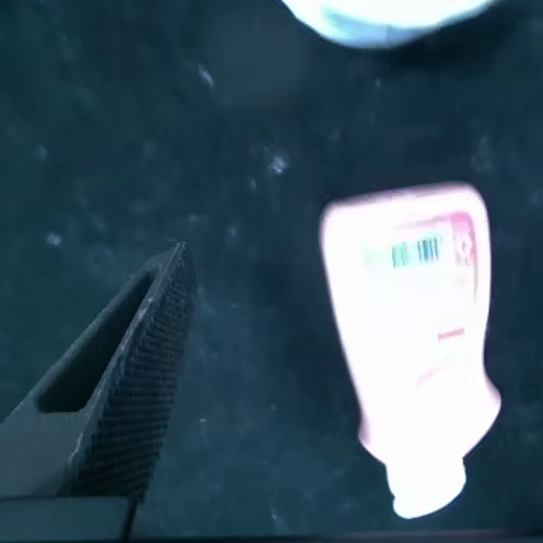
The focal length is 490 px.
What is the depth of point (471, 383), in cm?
16.0
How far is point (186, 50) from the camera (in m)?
0.155
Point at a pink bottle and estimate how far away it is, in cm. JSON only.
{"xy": [406, 243], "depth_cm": 14.5}
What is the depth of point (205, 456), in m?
0.181
